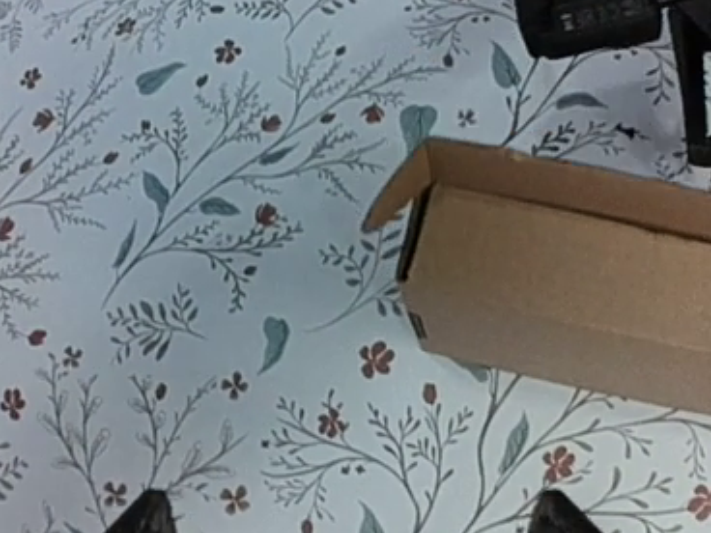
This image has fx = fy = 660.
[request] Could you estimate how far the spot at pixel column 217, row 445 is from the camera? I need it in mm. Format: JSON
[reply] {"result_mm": 300}
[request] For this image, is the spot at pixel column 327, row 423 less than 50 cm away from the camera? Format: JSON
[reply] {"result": true}
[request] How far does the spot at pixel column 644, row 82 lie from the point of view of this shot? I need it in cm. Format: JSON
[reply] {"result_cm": 33}
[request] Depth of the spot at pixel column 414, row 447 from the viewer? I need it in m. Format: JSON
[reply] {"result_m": 0.29}
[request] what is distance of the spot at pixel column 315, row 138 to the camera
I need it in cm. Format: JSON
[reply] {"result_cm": 34}
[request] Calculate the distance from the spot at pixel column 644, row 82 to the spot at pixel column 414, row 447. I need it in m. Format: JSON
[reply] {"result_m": 0.23}
